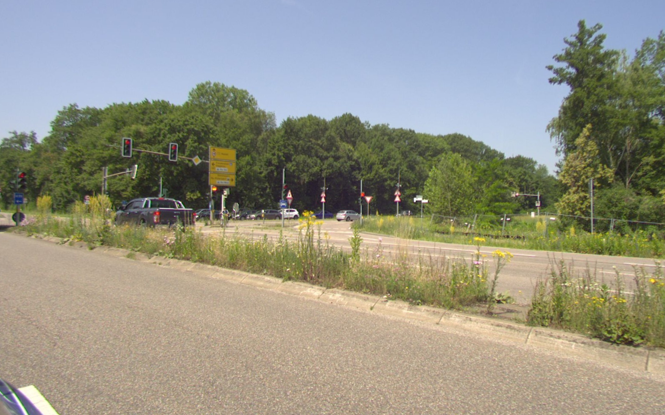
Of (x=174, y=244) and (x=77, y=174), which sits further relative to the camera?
(x=77, y=174)

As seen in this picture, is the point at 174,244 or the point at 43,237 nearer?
the point at 174,244

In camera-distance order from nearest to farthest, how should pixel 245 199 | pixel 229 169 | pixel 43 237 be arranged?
1. pixel 43 237
2. pixel 229 169
3. pixel 245 199

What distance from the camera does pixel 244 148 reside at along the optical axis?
68.9 meters

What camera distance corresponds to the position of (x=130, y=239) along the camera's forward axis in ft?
39.5

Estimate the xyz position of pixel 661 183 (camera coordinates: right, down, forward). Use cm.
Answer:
(3337, -231, 4115)

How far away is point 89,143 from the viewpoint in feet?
243

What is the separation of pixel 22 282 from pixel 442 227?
126 feet

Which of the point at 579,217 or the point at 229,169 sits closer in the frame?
the point at 229,169

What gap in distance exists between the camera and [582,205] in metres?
40.5

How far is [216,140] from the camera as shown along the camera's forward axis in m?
67.3

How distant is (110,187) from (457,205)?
51.0 meters

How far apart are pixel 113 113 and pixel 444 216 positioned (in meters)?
64.9

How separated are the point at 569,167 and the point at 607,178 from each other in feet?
41.8

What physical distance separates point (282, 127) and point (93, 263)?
6800 cm

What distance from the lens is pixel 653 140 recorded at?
170 ft

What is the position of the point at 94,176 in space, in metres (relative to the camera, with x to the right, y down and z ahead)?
(-37.50, -4.84, 68.81)

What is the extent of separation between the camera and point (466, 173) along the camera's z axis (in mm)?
41561

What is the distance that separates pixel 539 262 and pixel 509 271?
343 cm

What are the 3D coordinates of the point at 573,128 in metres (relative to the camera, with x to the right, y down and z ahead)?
(25.59, -8.17, 43.46)

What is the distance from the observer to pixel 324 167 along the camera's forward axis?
77.2 meters

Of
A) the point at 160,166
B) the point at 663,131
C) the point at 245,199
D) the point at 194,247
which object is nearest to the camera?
the point at 194,247

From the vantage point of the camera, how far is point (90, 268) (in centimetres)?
976
